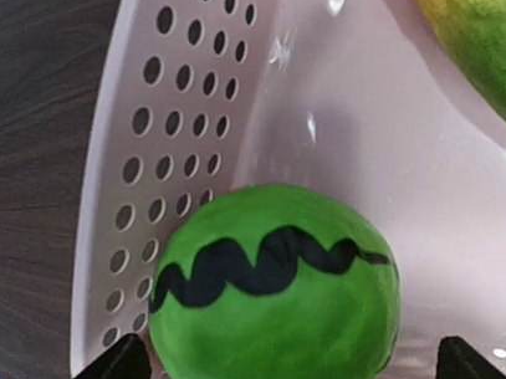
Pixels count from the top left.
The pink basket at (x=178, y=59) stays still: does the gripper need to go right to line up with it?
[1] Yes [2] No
2
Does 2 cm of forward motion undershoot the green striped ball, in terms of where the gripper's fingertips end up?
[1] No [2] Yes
1
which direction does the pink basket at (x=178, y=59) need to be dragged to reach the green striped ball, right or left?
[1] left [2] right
2
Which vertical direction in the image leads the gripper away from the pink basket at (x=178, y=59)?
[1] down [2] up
1
